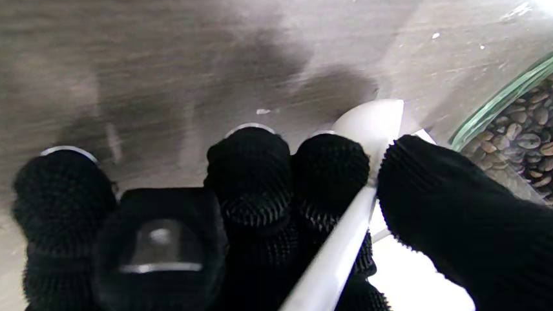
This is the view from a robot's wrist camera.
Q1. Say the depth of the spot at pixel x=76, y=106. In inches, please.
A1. About 2.6 in.

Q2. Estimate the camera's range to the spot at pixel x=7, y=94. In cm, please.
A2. About 5.6 cm.

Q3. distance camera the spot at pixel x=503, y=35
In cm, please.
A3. About 16.7 cm.

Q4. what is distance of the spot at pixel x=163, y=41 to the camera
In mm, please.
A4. About 67 mm.

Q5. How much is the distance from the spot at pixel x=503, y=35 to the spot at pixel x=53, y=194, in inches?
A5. About 7.2 in.

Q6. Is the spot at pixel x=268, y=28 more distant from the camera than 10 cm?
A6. No.

